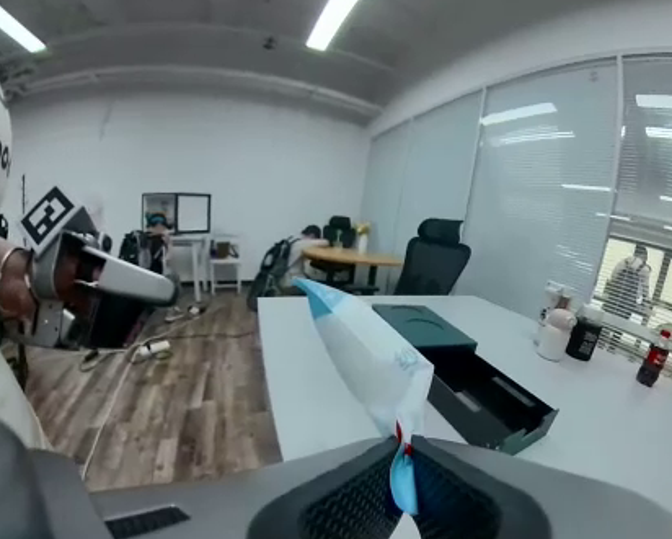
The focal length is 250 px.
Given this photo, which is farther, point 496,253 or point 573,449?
point 496,253

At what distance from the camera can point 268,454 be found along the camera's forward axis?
987mm

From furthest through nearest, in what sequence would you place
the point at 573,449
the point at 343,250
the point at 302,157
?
the point at 302,157, the point at 343,250, the point at 573,449

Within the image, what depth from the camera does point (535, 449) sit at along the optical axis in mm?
202

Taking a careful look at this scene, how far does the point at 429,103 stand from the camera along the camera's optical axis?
2434 millimetres

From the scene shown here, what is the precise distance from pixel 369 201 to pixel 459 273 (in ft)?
8.85

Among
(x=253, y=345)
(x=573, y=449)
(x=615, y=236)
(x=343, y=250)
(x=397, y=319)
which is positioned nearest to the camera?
(x=573, y=449)

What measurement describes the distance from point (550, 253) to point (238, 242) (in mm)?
3757

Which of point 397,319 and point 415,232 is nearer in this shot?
point 397,319

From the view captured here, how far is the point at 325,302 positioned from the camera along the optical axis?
0.14 metres

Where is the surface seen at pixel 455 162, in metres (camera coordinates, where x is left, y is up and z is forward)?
(-1.032, 1.024, 2.043)

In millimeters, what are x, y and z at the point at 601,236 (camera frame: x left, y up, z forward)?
(-1388, 264, 860)

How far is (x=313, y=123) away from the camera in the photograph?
3.70m

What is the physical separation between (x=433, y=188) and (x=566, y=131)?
4.447 feet

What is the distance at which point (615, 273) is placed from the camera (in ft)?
2.54

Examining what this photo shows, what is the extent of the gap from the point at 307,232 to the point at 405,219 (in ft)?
3.89

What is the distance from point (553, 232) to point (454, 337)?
4.456 ft

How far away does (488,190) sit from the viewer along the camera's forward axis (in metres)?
1.68

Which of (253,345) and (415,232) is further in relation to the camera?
(415,232)

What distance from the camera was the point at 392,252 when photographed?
3.05m

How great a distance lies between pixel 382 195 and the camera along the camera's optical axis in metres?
3.38

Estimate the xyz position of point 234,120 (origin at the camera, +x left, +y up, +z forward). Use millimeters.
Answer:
(1515, 2114, 3422)

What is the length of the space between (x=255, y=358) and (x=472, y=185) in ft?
7.33
